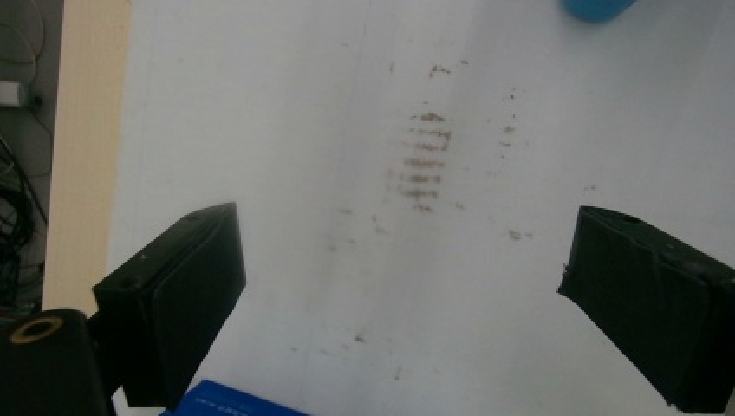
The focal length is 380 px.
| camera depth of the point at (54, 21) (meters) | 1.157 |
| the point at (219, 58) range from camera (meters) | 0.303 |
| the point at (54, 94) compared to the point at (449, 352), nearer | point at (449, 352) |
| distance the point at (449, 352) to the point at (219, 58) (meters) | 0.296 |
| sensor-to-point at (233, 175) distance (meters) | 0.311 |
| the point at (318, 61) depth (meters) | 0.287 |
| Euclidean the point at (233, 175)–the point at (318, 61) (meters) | 0.115 |
